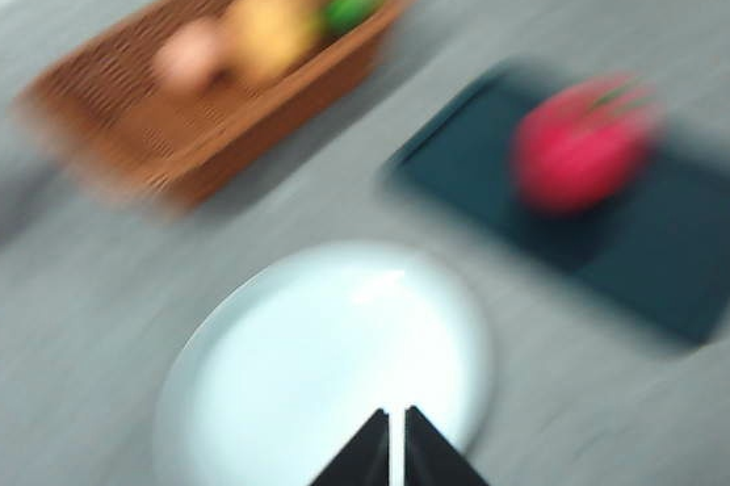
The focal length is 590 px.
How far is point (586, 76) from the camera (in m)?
0.525
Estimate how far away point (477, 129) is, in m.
0.494
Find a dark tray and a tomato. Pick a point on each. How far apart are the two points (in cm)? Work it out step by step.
Dark tray: at (670, 250), depth ≈ 40.7 cm
Tomato: at (583, 145), depth ≈ 38.3 cm
Difference in the image plane ≈ 9.4 cm
Depth difference = 40.7 - 38.3 = 2.4 cm
Total distance = √(difference in the image plane² + depth difference²) = √(9.4² + 2.4²) = 9.7 cm
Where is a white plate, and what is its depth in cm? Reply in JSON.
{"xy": [347, 331], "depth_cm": 39.5}
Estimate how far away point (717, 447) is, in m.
0.333
